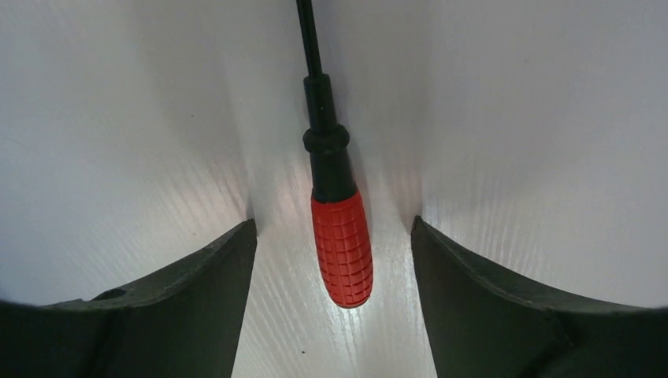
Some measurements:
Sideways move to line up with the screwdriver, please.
0.2 centimetres to the right
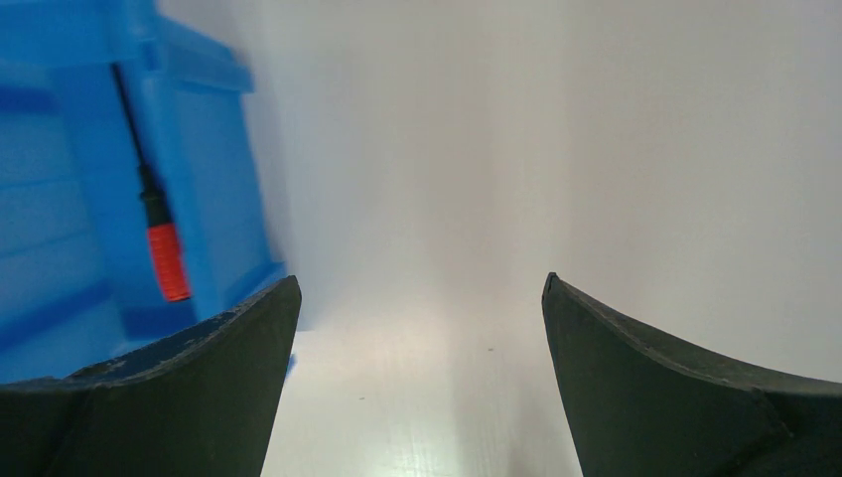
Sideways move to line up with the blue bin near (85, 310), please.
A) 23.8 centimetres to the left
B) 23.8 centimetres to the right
A
